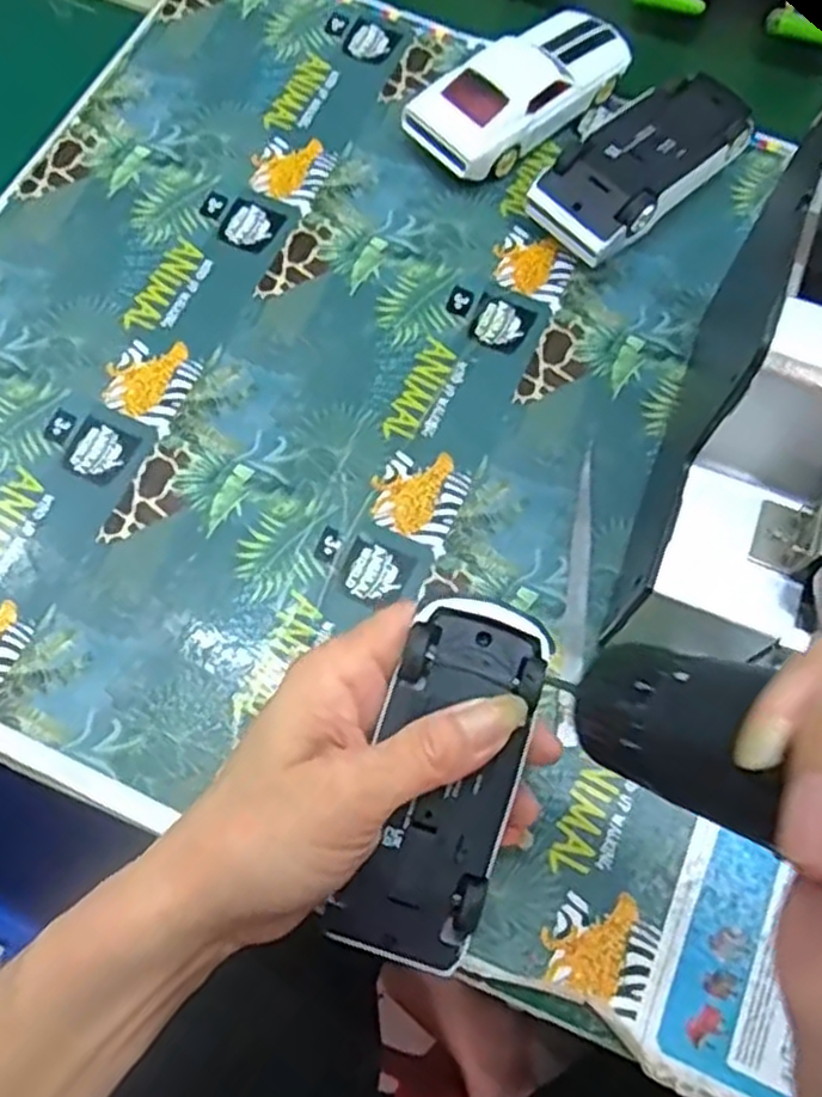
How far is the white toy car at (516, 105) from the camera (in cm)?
45.4
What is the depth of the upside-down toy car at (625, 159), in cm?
44.0
